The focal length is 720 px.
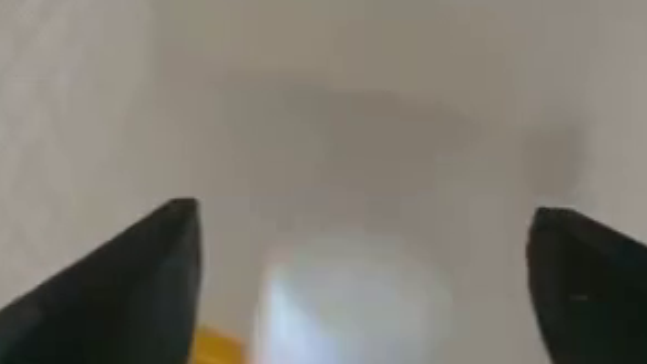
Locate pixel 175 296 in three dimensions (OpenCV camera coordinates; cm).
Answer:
(-1.9, 1.4, 9.1)

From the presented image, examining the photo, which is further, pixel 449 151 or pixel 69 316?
pixel 449 151

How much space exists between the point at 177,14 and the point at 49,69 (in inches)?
4.77

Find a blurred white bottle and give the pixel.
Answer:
[341, 343]

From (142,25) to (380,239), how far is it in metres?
0.183

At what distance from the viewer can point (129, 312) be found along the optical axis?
74 mm

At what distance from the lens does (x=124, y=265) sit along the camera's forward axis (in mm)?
81

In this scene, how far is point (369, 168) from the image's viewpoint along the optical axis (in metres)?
0.424

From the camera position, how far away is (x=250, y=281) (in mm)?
380

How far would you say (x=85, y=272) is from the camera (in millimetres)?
81

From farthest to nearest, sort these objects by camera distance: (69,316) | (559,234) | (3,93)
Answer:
(3,93), (559,234), (69,316)

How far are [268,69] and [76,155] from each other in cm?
14.2

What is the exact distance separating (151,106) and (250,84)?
0.209ft

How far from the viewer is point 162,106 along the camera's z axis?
426 millimetres

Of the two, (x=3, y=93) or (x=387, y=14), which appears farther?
(x=387, y=14)

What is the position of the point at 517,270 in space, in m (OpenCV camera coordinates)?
(0.106, 0.047, 0.404)

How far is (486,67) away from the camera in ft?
1.367

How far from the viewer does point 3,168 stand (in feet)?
0.994
